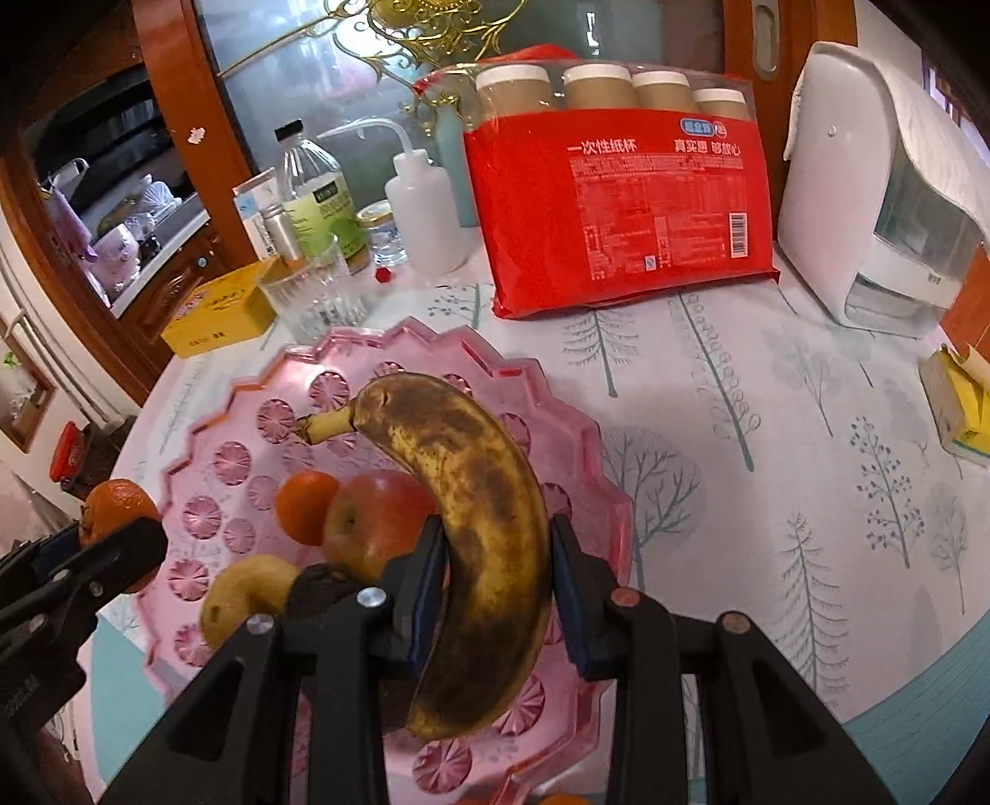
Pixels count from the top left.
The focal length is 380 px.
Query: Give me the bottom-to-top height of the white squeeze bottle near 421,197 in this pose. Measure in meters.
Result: 0.118 meters
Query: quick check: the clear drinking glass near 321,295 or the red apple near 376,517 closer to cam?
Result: The red apple
